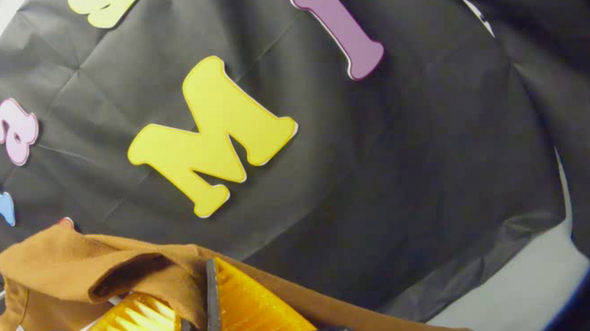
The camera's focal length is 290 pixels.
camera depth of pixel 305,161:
0.708 m.
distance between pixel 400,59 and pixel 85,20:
0.911 m.
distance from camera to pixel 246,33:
0.642 m.
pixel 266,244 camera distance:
0.717 m.
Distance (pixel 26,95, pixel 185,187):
0.578 m.
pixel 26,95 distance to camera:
0.512 m.
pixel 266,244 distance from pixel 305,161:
0.259 m.
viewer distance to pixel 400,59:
0.735 m.
